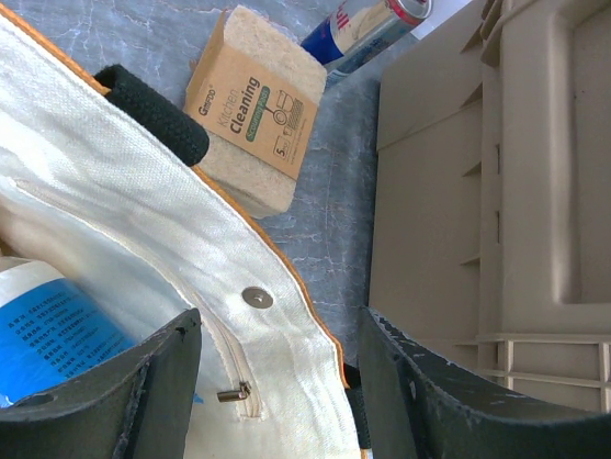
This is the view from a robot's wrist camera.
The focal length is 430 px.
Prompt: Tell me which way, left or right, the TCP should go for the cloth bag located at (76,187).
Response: Left.

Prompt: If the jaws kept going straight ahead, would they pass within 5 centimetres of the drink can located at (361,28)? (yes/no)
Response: No.

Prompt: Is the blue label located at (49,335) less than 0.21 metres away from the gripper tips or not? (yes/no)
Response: Yes.

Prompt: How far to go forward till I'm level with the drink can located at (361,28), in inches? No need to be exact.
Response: About 12 inches.

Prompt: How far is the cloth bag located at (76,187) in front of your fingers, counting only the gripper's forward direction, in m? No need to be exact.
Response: About 0.03 metres.

